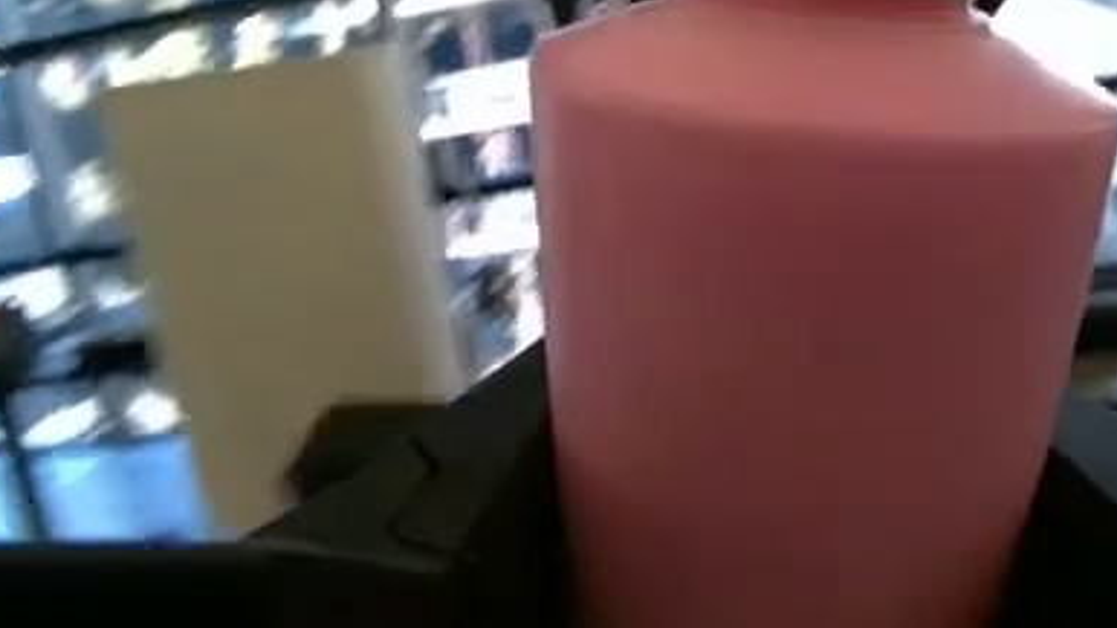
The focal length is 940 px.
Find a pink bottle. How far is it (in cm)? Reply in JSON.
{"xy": [823, 166], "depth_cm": 5.7}
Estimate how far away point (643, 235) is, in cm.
6.2
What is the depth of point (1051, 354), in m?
0.067
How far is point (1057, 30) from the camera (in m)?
2.997
